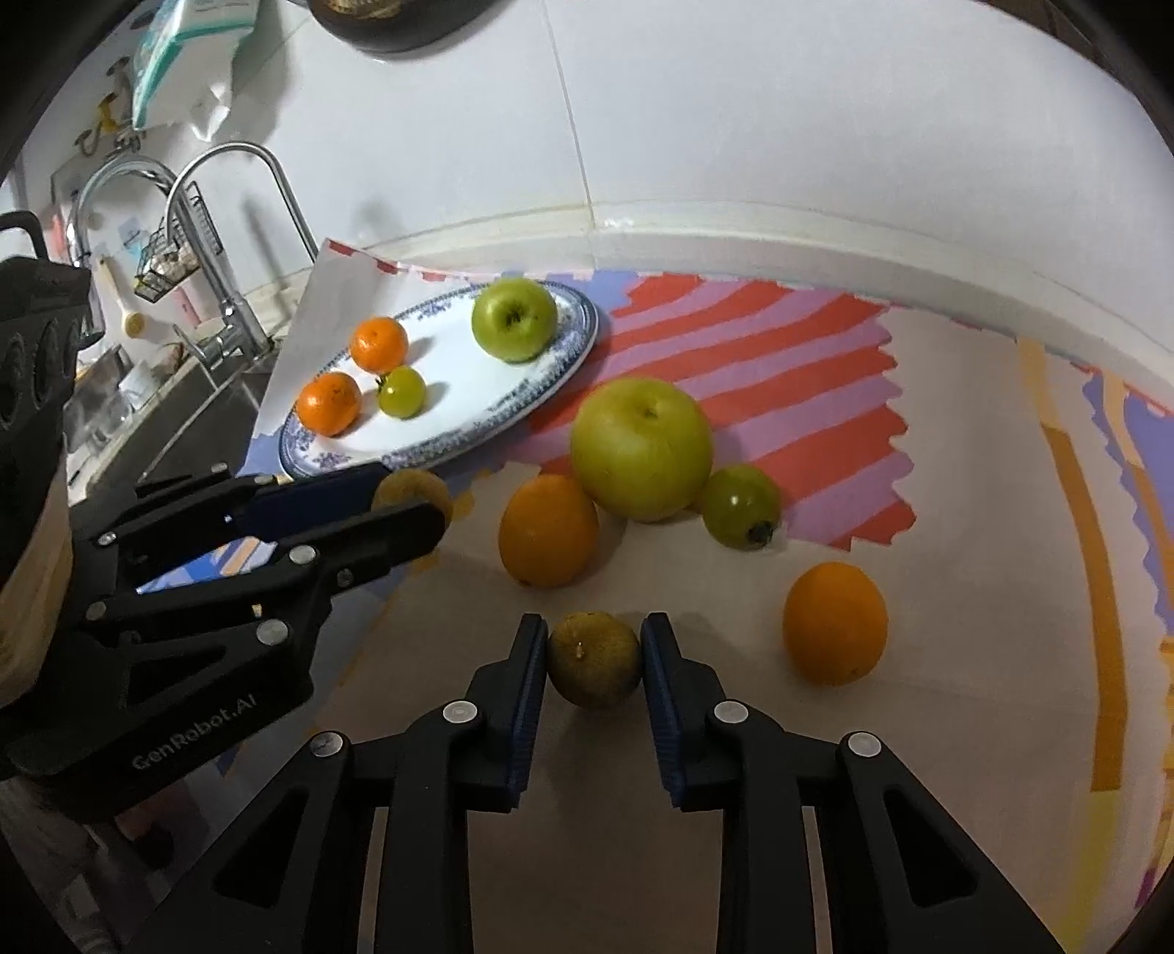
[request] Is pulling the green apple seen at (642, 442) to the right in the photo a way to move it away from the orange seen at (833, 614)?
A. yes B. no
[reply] B
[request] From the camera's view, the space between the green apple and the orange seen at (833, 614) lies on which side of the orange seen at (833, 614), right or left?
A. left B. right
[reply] A
